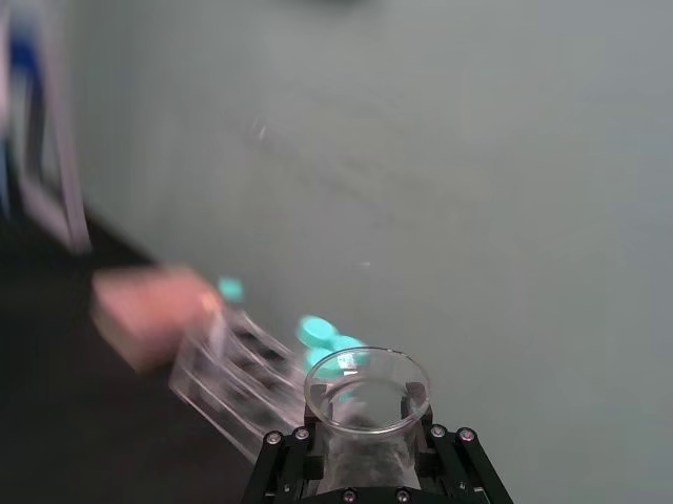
what's the real distance pixel column 522, row 351 to pixel column 223, row 300
Tell me briefly. Answer: Best guess: 0.481 metres.
Which is at a greater distance from the camera, pixel column 652, row 190 or pixel column 522, row 445? Answer in a sentence. Answer: Pixel column 522, row 445 is further away.
Looking from the camera, how much further away is pixel column 142, row 221 than pixel column 223, row 300? Tell me briefly. Answer: 0.720 metres farther.
Is it the case that pixel column 522, row 351 is closer to the camera than pixel column 584, row 128? Answer: No.
what's the real distance pixel column 378, row 318 to pixel column 522, row 445
Tell me briefly. Answer: About 0.312 metres.
Does pixel column 378, row 318 sit beyond the 1 metre mark from the camera? Answer: No.
